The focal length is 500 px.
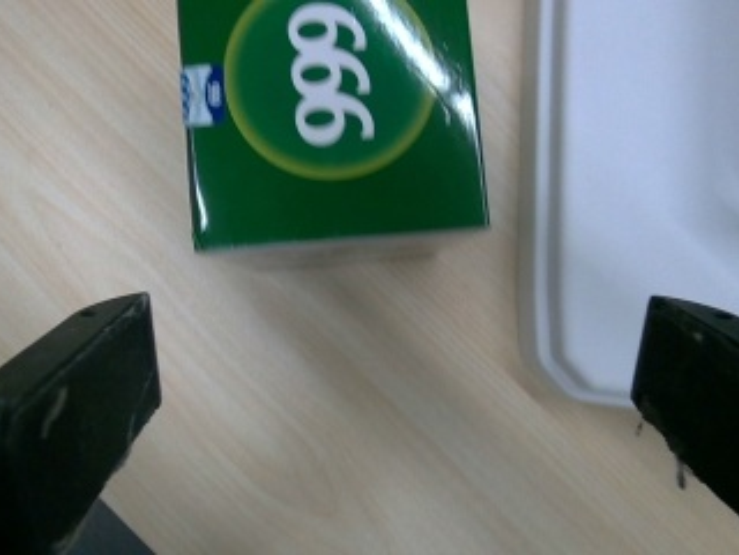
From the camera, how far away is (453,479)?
0.200 metres

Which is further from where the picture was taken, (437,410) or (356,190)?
(437,410)

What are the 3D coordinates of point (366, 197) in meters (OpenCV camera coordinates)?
(-0.001, -0.020, 0.125)

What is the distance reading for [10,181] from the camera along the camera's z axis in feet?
0.638

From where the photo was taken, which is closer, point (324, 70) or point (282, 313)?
point (324, 70)

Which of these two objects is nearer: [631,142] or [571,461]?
[631,142]

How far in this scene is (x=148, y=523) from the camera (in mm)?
193

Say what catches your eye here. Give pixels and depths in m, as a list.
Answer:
- green box (333,121): 0.126 m
- white lid (673,174): 0.181 m

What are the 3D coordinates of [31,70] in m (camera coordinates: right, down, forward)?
(-0.137, -0.084, 0.196)

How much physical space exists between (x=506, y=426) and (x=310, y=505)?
0.084 metres

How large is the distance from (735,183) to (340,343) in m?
0.155

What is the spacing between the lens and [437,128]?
127 mm

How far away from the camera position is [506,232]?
0.672 ft

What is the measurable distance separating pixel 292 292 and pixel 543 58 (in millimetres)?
130

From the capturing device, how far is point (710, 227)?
18.1 cm

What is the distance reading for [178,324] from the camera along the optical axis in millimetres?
196

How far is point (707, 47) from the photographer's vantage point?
18.5 cm
